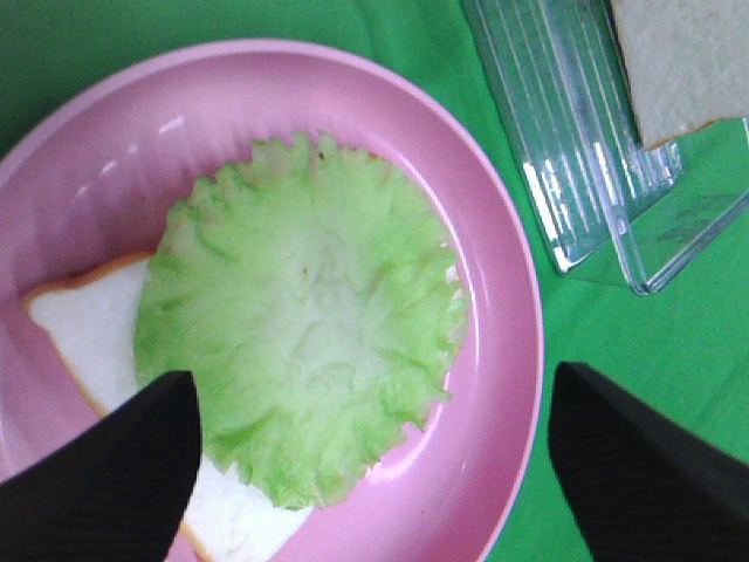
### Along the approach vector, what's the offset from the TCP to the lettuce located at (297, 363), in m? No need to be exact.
Estimated 0.06 m.

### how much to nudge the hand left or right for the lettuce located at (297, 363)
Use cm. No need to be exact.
Probably 2 cm to the left.

